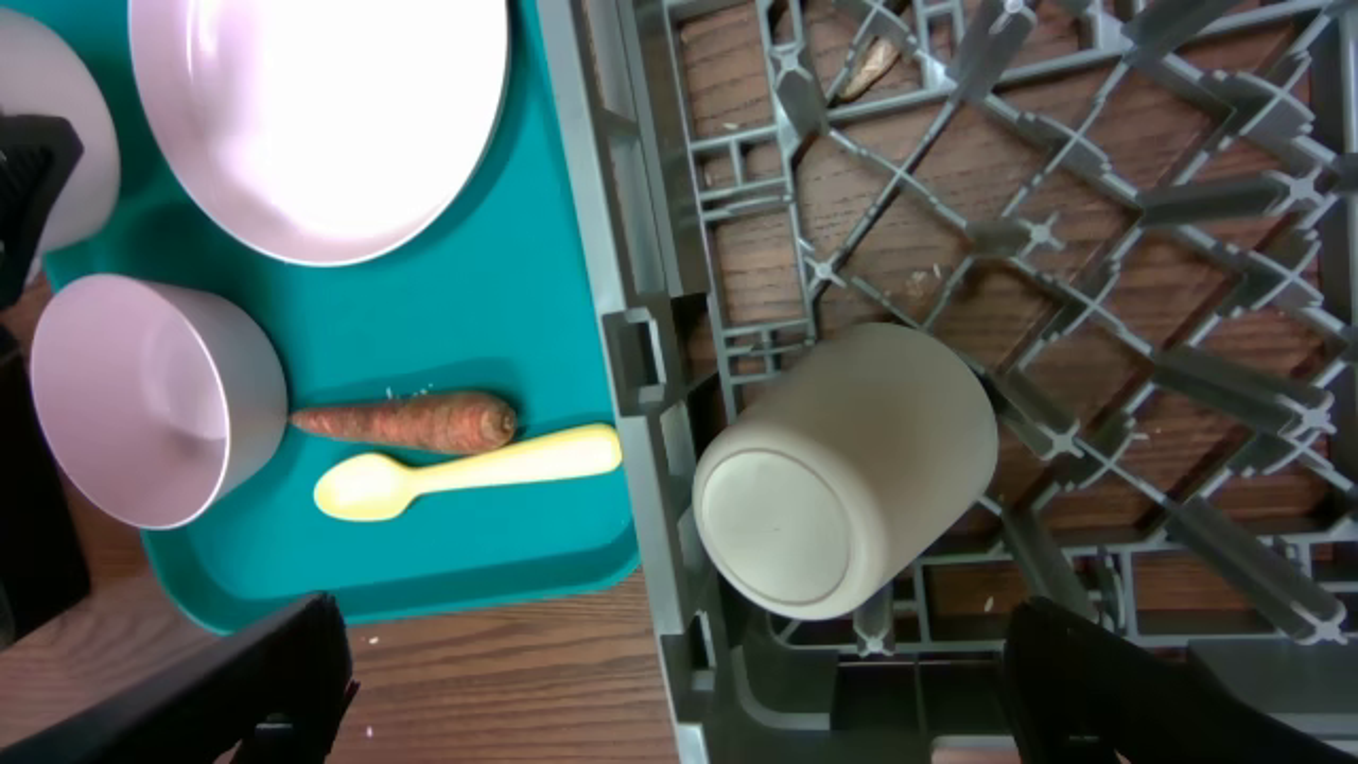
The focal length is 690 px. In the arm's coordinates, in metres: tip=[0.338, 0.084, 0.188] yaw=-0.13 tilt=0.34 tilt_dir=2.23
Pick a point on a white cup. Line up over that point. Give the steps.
White cup: at (845, 467)
Going straight down, the gripper lands at: (753, 456)
Gap right in the image ≈ 0.023 m
Gap up in the image ≈ 0.001 m
Image right, in the arm's axes = (cos(yaw), sin(yaw)) = (cos(-0.13), sin(-0.13)) = (0.992, -0.130)
Image up, in the arm's axes = (-sin(yaw), cos(yaw)) = (0.130, 0.992)
Move = gap right × image right + gap up × image up = 0.023 × (0.992, -0.130) + 0.001 × (0.130, 0.992) = (0.023, -0.002) m
New position = tip + move = (0.338, 0.084) + (0.023, -0.002) = (0.361, 0.082) m
Length of the move = √(0.023² + (-0.002)²) = 0.023 m
Lined up already (within 0.02 m)? 0.023 ≥ 0.02, so no
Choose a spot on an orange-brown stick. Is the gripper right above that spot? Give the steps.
Orange-brown stick: at (455, 423)
Going straight down, the gripper lands at: (753, 456)
Gap right in the image ≈ -0.138 m
Gap up in the image ≈ -0.022 m (as if seen from straight overhead; perspective puts the point's pixel above the landing spot)
Image right, in the arm's axes = (cos(yaw), sin(yaw)) = (cos(-0.13), sin(-0.13)) = (0.992, -0.130)
Image up, in the arm's axes = (-sin(yaw), cos(yaw)) = (0.130, 0.992)
Move = gap right × image right + gap up × image up = -0.138 × (0.992, -0.130) + (-0.022) × (0.130, 0.992) = (-0.140, -0.004) m
New position = tip + move = (0.338, 0.084) + (-0.140, -0.004) = (0.198, 0.080) m
Length of the move = √((-0.140)² + (-0.004)²) = 0.140 m
Lined up (within 0.02 m)? 0.140 ≥ 0.02, so no
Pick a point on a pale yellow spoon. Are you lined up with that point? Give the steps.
Pale yellow spoon: at (370, 487)
Going straight down, the gripper lands at: (753, 456)
Gap right in the image ≈ -0.194 m
Gap up in the image ≈ -0.061 m
Image right, in the arm's axes = (cos(yaw), sin(yaw)) = (cos(-0.13), sin(-0.13)) = (0.992, -0.130)
Image up, in the arm's axes = (-sin(yaw), cos(yaw)) = (0.130, 0.992)
Move = gap right × image right + gap up × image up = -0.194 × (0.992, -0.130) + (-0.061) × (0.130, 0.992) = (-0.200, -0.035) m
New position = tip + move = (0.338, 0.084) + (-0.200, -0.035) = (0.138, 0.049) m
Length of the move = √((-0.200)² + (-0.035)²) = 0.203 m
Lined up (within 0.02 m)? 0.203 ≥ 0.02, so no
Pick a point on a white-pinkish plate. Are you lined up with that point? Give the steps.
White-pinkish plate: at (323, 98)
Going straight down, the gripper lands at: (753, 456)
Gap right in the image ≈ -0.211 m
Gap up in the image ≈ 0.117 m
Image right, in the arm's axes = (cos(yaw), sin(yaw)) = (cos(-0.13), sin(-0.13)) = (0.992, -0.130)
Image up, in the arm's axes = (-sin(yaw), cos(yaw)) = (0.130, 0.992)
Move = gap right × image right + gap up × image up = -0.211 × (0.992, -0.130) + 0.117 × (0.130, 0.992) = (-0.194, 0.143) m
New position = tip + move = (0.338, 0.084) + (-0.194, 0.143) = (0.144, 0.227) m
Length of the move = √((-0.194)² + 0.143²) = 0.241 m
Lined up (within 0.02 m)? 0.241 ≥ 0.02, so no
